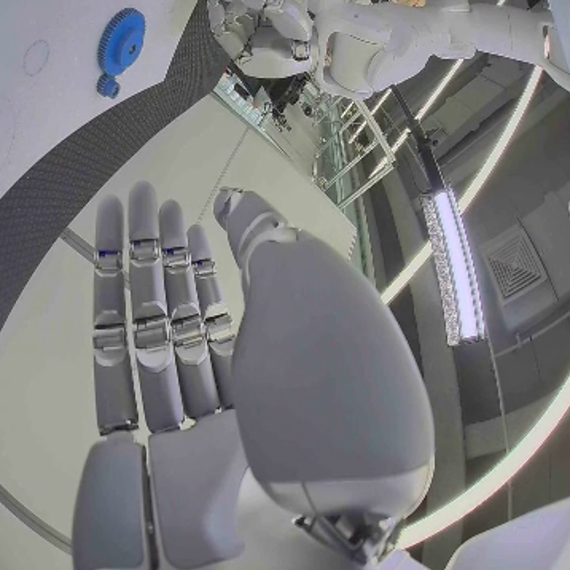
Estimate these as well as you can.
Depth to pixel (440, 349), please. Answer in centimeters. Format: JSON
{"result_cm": 191.1}

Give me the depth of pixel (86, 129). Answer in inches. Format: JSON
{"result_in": 6.5}

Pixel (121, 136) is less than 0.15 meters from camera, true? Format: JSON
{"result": false}

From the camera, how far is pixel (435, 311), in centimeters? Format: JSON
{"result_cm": 206.1}

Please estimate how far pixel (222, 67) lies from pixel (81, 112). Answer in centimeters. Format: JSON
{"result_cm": 54.7}

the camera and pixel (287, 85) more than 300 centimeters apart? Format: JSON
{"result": false}

